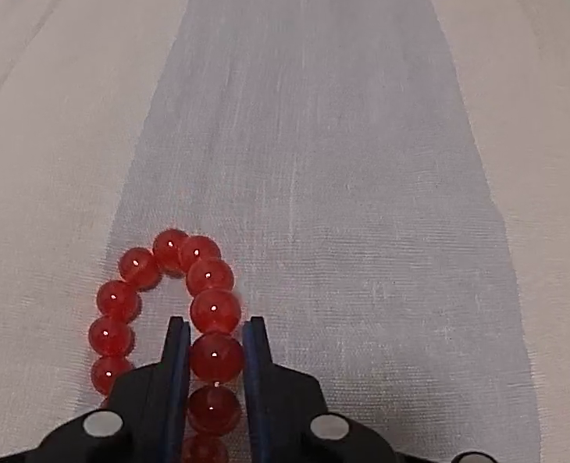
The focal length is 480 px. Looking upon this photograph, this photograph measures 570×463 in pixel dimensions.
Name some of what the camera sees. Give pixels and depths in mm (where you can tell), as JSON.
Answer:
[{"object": "bed", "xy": [325, 59], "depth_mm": 222}, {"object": "red bracelet", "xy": [165, 309]}]

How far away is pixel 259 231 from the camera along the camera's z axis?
17.0 centimetres

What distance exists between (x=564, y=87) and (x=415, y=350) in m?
0.180

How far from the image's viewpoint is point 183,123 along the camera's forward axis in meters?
0.196

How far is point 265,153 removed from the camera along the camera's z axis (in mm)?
189

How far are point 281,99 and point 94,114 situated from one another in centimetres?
8.4

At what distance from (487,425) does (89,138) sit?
0.617 feet

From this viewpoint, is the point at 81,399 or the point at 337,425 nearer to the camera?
the point at 337,425

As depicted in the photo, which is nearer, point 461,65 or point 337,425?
point 337,425

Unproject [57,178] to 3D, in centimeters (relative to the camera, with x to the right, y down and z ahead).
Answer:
(-9.1, -2.1, 17.8)

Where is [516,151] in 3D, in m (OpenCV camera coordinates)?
(0.106, -0.035, 0.198)

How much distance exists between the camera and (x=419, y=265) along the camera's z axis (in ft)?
0.545

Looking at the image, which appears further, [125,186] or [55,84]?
[55,84]

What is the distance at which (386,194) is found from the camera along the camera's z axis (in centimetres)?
18.2

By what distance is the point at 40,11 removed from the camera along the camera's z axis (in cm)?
24.6

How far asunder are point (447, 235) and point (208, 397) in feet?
0.352

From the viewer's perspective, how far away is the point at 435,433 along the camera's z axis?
0.136 meters

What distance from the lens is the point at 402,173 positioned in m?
0.188
